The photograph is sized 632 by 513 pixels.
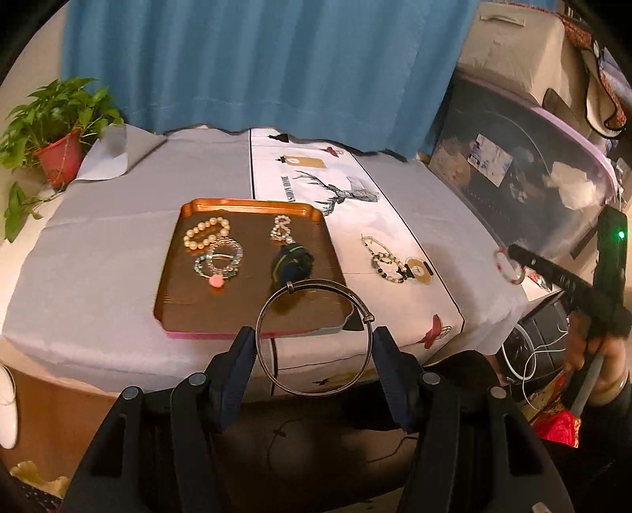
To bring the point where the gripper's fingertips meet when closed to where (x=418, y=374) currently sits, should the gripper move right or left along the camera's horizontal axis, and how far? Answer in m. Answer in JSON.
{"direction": "right", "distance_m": 0.037}

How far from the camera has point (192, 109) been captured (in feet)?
1.823

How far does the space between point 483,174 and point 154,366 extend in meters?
0.894

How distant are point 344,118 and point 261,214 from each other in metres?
0.456

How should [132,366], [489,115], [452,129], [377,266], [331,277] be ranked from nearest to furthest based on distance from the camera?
1. [132,366]
2. [331,277]
3. [377,266]
4. [489,115]
5. [452,129]

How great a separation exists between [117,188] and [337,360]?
565 mm

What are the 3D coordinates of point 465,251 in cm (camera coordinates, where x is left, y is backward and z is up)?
(-36.8, -50.8, 4.0)

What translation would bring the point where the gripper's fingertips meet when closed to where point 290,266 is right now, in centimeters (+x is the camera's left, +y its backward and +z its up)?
(3.3, -20.2, 3.6)

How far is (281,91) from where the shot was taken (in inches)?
23.15

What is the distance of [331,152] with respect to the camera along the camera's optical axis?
0.692m

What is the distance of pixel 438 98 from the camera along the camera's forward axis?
0.580 metres

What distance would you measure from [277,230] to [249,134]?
18.14 inches

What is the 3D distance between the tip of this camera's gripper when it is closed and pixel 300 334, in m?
0.163

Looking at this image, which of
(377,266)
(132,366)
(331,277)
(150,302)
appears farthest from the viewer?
(377,266)

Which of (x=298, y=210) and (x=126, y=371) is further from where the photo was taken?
(x=298, y=210)

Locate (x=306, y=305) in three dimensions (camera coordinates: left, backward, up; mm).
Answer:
(10, -320, -50)

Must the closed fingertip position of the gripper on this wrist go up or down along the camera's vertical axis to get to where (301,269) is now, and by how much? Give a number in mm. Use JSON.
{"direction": "up", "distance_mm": 33}

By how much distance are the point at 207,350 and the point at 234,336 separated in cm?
3.8

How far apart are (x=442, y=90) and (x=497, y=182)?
350mm

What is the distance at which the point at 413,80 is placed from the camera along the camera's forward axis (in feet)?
1.833

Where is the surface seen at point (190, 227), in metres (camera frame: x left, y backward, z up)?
(0.205, -0.362, 0.066)

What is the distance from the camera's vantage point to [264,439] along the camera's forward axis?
1.927 feet

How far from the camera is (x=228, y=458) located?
0.518 m

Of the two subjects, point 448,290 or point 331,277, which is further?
point 448,290

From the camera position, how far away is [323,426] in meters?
0.652

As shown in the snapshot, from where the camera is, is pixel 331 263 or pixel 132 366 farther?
pixel 331 263

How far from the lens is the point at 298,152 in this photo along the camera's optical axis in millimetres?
636
